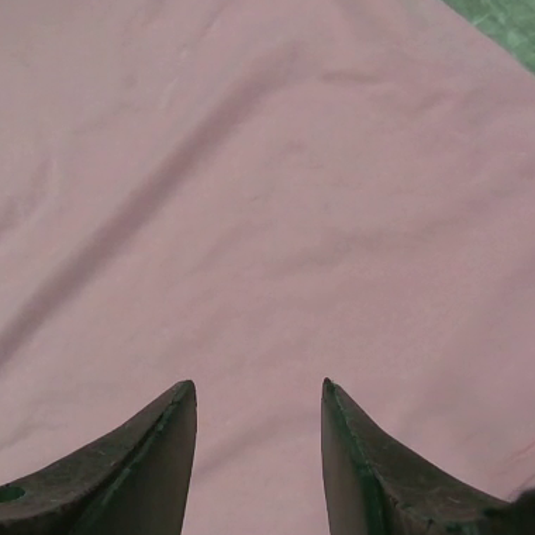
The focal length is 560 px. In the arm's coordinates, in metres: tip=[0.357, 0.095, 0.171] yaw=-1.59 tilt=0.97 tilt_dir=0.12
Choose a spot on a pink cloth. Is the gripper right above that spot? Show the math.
Pink cloth: pixel (90, 200)
Going straight down, the gripper lands at: (328, 385)
Offset right in the picture ~ -0.147 m
Offset up in the picture ~ 0.113 m
Picture right, in the arm's axes = (cos(yaw), sin(yaw)) = (cos(-1.59), sin(-1.59)) = (-0.019, -1.000)
Picture up, in the arm's axes = (-sin(yaw), cos(yaw)) = (1.000, -0.019)
Move = offset right * picture right + offset up * picture up = -0.147 * (-0.019, -1.000) + 0.113 * (1.000, -0.019) = (0.116, 0.145) m
Goal = tip + move = (0.357, 0.095) + (0.116, 0.145) = (0.473, 0.240) m
Distance to move = sqrt(0.116**2 + 0.145**2) = 0.186 m
Lined up (within 0.02 m)? 0.186 >= 0.02, so no
